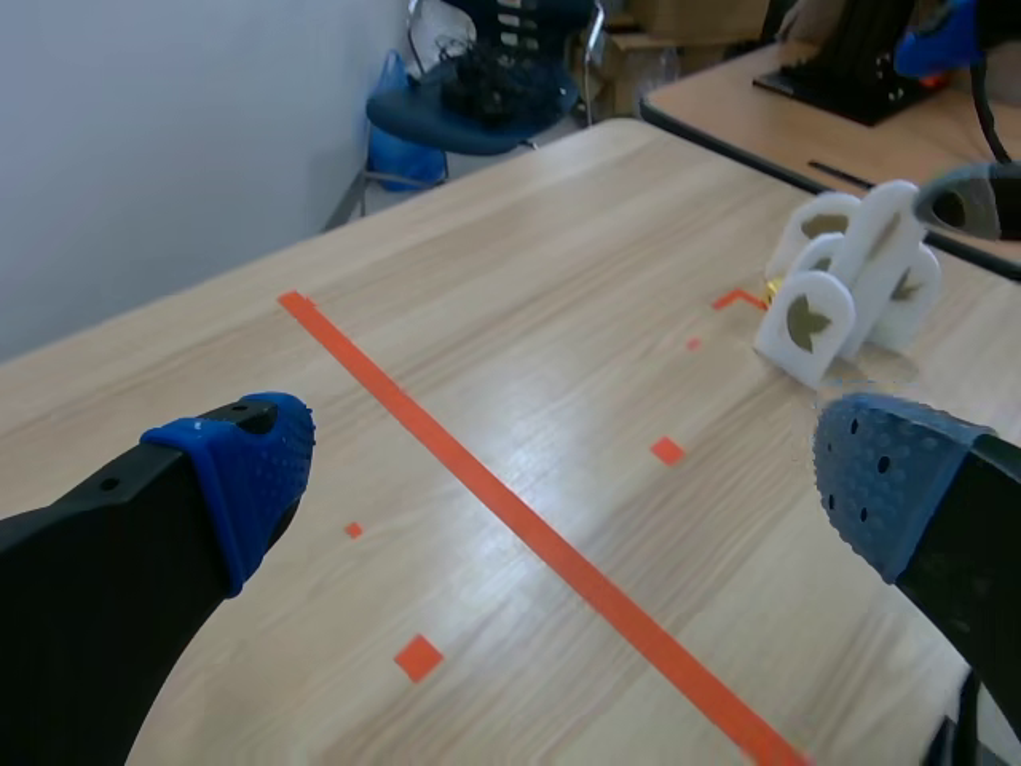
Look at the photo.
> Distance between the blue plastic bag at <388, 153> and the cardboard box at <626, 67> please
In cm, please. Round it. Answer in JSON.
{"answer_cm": 97}
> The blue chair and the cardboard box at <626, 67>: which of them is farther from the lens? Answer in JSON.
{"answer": "cardboard box"}
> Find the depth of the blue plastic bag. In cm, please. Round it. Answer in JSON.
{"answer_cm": 200}
